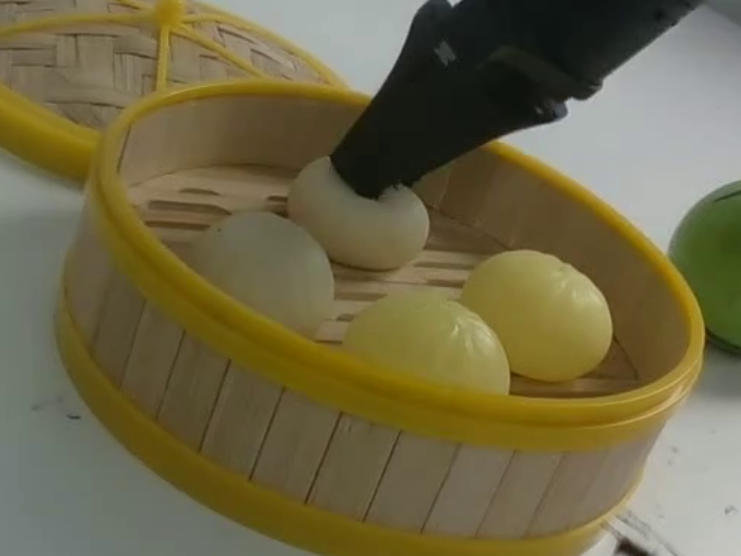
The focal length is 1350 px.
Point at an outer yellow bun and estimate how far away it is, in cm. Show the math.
Pixel: (529, 293)
Endpoints: (498, 254), (588, 370)
Size in pixels = sqrt((588 - 498)^2 + (370 - 254)^2) = 147 px
Physical size: about 5.3 cm
Distance = focal length * physical size / size in pixels = 1350 * 5.3 / 147 = 48.7 cm
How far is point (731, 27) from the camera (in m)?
1.148
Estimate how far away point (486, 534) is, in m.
0.427
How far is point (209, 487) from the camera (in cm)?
42.5
